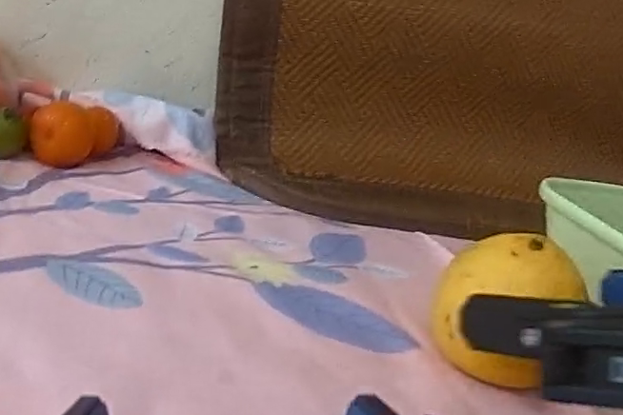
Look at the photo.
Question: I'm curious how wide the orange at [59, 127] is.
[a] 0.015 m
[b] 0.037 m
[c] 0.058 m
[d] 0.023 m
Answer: b

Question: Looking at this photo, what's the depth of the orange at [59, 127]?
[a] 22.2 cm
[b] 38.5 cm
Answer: b

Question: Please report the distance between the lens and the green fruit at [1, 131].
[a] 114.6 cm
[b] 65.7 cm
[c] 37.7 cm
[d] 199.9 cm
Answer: c

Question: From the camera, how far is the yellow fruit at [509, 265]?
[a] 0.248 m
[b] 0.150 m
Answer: a

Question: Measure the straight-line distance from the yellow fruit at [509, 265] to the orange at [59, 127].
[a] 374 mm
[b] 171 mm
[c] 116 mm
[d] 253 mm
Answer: d

